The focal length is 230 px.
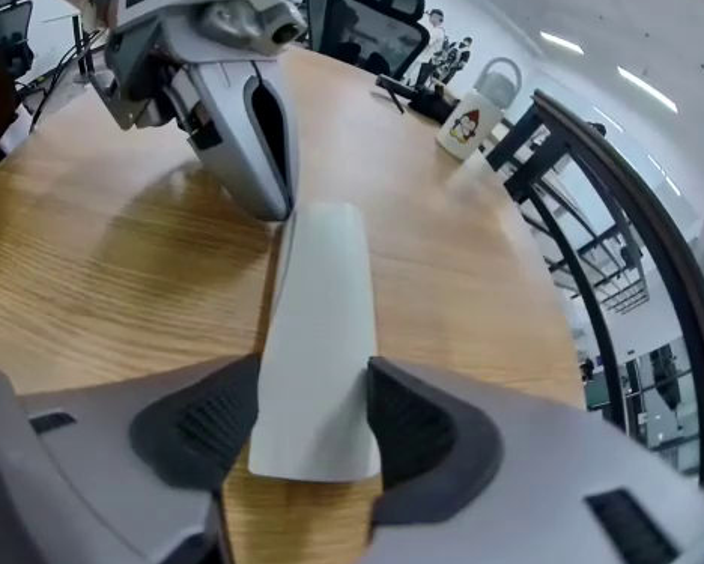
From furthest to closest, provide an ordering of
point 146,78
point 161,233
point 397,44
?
point 397,44 → point 161,233 → point 146,78

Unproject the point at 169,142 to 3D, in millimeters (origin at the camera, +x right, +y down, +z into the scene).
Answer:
(-173, -130, 146)

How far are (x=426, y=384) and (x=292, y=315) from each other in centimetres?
7.5

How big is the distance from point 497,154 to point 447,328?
772mm

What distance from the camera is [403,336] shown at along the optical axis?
0.570 feet

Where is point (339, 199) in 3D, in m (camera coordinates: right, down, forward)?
(-0.011, -0.079, 0.207)

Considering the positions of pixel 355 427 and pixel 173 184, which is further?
pixel 173 184

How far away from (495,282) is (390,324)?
0.575 feet

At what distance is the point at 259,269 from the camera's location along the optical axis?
144mm

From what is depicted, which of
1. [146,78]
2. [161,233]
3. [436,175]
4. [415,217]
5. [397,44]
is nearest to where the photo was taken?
[146,78]

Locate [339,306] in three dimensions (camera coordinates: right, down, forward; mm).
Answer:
(-7, 14, 130)

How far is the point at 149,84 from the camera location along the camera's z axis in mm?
63

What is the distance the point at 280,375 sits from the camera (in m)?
0.113

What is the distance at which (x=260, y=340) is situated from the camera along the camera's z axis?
0.418ft

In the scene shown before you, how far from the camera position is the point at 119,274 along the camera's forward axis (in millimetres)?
97

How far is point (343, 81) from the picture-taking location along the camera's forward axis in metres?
0.392

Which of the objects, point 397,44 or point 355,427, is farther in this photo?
point 397,44

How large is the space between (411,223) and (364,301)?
0.138m

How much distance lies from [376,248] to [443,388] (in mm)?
138

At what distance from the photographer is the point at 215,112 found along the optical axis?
0.076 metres

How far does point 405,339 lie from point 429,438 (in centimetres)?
10.4

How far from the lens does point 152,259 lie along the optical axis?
4.37 inches

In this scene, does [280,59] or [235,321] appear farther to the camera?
[280,59]
